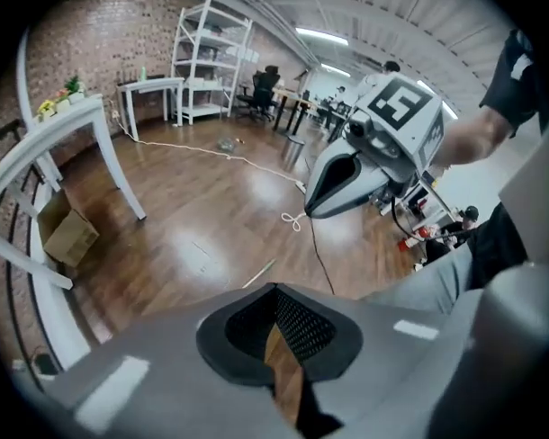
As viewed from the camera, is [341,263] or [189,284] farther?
[341,263]

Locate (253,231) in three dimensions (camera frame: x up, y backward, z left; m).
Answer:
(-0.082, -0.899, 0.142)

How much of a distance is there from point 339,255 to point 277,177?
93.6cm

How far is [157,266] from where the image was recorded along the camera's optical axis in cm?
57.2

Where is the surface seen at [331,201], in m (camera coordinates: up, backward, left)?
(0.021, -0.149, -0.066)

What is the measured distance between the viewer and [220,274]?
675 millimetres

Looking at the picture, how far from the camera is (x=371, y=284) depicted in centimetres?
91.7

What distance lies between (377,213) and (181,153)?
2.52 m

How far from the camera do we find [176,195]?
868 mm

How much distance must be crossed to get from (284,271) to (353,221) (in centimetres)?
96.9

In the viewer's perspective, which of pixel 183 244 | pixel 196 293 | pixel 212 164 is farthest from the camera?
pixel 212 164

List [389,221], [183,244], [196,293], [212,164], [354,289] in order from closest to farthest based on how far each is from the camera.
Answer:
[196,293] < [183,244] < [354,289] < [212,164] < [389,221]

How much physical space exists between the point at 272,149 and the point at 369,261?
1.74 meters

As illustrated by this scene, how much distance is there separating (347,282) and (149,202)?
5.077 ft

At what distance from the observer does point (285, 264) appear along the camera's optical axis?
82.7 cm

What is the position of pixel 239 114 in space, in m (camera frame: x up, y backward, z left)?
(2.224, -2.408, 0.722)

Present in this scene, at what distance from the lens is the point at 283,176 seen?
1.40 meters

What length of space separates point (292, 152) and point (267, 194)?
75.5cm

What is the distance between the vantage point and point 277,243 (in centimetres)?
90.0

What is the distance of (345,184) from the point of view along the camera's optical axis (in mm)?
142

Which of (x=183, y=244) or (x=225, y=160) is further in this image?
(x=225, y=160)

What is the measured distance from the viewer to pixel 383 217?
1.65 m

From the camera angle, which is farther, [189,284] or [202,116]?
[202,116]
